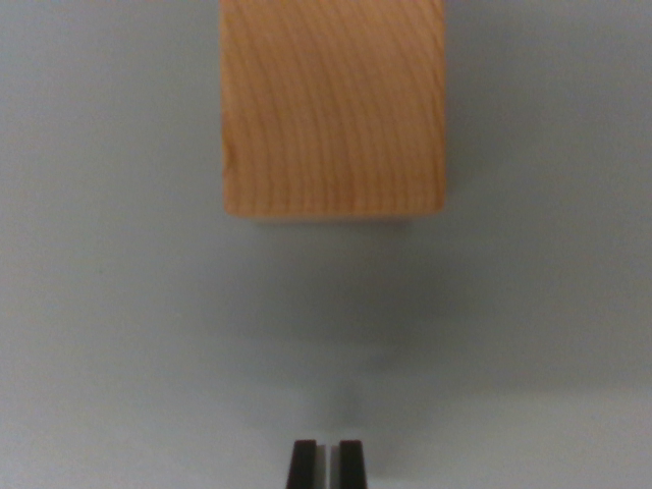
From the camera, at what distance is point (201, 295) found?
16.5cm

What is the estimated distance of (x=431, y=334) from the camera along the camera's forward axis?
16.6cm

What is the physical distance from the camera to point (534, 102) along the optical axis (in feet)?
0.54

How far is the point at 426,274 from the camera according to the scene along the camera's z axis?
16.6 cm

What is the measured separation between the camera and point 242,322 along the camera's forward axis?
16.5 cm

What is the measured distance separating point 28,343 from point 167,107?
2.83 inches

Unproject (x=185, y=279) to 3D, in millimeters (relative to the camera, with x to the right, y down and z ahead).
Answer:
(-38, 8, 165)

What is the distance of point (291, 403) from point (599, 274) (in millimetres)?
89

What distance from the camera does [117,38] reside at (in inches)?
6.47

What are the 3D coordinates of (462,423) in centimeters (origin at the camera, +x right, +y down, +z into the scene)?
(3.5, 4.6, 16.6)

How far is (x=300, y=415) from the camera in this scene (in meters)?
0.17

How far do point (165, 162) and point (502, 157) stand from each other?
0.09m

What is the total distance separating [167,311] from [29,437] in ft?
0.16

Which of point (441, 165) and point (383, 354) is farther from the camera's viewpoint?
point (383, 354)

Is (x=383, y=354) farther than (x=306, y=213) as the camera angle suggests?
Yes

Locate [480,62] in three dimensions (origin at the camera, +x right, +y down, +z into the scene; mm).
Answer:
(40, -50, 166)

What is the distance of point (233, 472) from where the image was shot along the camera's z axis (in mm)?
166

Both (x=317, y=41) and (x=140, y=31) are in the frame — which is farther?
(x=140, y=31)

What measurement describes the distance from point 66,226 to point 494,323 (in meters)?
0.12

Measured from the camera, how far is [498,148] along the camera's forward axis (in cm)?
16.6

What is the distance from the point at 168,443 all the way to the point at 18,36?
0.373 feet
